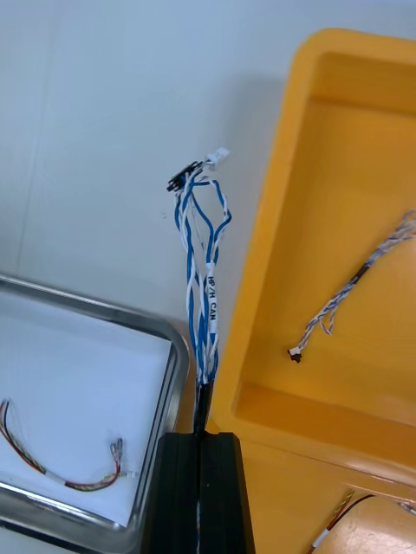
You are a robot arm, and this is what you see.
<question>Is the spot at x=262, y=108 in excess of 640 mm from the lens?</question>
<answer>no</answer>
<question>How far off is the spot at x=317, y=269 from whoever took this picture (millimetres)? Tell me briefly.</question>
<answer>310 mm.</answer>
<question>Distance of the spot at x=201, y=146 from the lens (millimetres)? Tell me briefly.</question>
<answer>Looks like 314 mm.</answer>
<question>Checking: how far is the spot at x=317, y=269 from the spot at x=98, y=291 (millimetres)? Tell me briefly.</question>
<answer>211 mm</answer>
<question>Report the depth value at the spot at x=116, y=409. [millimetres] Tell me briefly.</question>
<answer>Somewhere near 349 mm.</answer>
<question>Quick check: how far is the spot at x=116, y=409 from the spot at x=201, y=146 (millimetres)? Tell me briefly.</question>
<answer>I get 273 mm.</answer>
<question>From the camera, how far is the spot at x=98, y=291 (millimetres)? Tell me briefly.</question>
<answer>Somewhere near 340 mm.</answer>
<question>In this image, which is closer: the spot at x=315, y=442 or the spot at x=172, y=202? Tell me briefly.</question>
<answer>It's the spot at x=315, y=442.</answer>
